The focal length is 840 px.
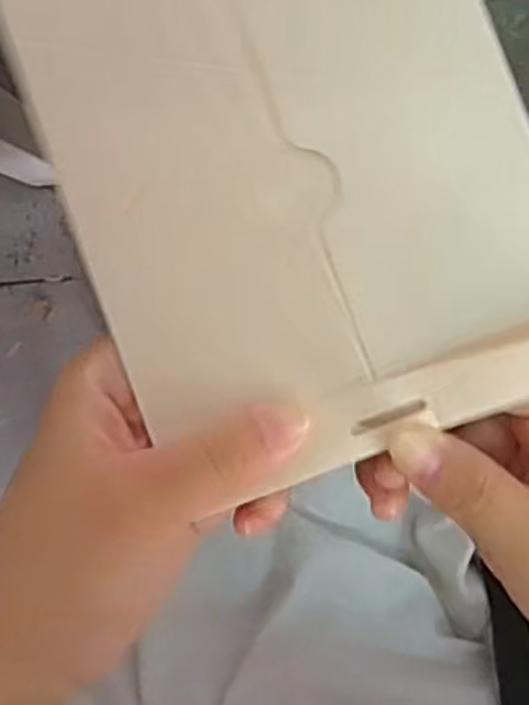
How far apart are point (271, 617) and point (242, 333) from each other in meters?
0.20

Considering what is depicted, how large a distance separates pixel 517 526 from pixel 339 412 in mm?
56

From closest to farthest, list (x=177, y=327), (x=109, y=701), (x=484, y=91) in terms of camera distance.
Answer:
1. (x=484, y=91)
2. (x=177, y=327)
3. (x=109, y=701)

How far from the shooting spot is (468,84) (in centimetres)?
21.3

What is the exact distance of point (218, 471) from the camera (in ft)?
0.73

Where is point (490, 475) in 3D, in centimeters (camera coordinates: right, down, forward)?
(6.2, 3.3, 23.1)

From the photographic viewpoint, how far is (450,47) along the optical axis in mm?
212

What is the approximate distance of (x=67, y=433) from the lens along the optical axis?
9.34 inches

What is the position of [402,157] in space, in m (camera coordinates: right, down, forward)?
(0.037, -0.053, 0.220)

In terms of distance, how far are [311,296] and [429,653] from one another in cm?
23.4

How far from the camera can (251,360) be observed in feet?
0.77

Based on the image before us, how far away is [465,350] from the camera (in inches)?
8.93

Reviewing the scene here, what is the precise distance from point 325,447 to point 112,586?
65 millimetres

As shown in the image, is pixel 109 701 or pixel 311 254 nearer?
pixel 311 254

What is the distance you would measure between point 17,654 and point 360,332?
0.387ft

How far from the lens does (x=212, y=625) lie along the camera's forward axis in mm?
400

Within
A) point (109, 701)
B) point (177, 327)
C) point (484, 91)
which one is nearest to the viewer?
point (484, 91)

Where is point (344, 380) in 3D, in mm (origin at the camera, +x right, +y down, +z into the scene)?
(22, 7, 230)

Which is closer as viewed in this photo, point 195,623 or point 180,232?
point 180,232

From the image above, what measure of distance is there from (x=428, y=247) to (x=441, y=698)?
244 millimetres

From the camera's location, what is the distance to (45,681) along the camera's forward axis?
0.24 metres

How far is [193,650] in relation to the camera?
1.299 ft
